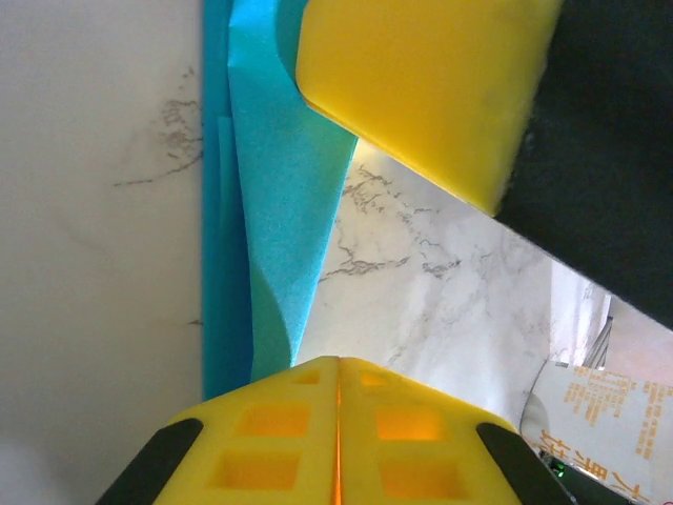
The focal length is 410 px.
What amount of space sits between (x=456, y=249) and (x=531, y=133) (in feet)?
0.376

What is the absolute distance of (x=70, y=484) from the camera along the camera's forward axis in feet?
0.218

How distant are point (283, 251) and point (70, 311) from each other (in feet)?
0.127

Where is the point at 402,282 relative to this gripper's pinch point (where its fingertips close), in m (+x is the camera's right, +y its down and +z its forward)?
(0.020, -0.020, 0.036)

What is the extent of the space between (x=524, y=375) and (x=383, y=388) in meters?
0.234

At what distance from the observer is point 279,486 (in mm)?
58

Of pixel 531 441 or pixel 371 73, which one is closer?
pixel 371 73

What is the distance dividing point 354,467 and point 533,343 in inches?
10.03

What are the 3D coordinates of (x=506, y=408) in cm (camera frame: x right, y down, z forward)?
(10.6, 9.7, 25.2)

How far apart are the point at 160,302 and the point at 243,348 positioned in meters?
0.020

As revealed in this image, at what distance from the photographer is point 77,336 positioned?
63mm

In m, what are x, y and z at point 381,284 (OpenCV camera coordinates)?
(0.014, 0.010, 0.123)

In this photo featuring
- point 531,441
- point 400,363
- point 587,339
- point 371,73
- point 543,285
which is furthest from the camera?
point 587,339

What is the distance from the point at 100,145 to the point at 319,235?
0.045m

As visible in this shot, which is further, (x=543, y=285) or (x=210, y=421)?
(x=543, y=285)

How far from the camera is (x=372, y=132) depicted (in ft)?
0.197

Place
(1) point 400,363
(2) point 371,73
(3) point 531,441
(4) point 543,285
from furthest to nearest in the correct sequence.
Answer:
(3) point 531,441, (4) point 543,285, (1) point 400,363, (2) point 371,73

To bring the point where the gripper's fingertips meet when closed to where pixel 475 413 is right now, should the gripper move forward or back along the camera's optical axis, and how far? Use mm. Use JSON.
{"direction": "back", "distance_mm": 29}

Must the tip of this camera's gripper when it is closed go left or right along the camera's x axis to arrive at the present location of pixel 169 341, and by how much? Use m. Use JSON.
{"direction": "left", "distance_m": 0.031}

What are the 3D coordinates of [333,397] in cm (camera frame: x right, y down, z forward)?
(0.0, 2.5, 7.1)

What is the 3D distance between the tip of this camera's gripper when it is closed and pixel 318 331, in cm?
1.5

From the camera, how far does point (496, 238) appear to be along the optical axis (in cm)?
18.6

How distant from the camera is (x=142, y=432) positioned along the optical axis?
7.4 centimetres

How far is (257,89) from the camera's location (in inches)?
2.94

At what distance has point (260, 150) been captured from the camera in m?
0.077

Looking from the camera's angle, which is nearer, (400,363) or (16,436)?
(16,436)

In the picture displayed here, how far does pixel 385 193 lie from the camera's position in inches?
4.58
